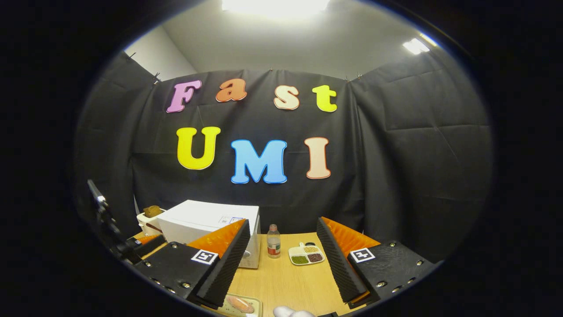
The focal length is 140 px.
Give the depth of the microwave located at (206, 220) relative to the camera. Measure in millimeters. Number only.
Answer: 435
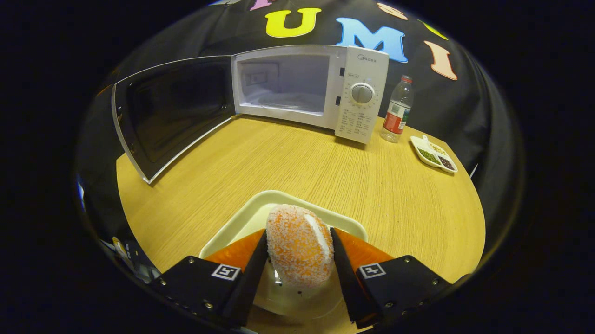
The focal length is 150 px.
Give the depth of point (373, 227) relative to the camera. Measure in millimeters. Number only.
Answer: 171
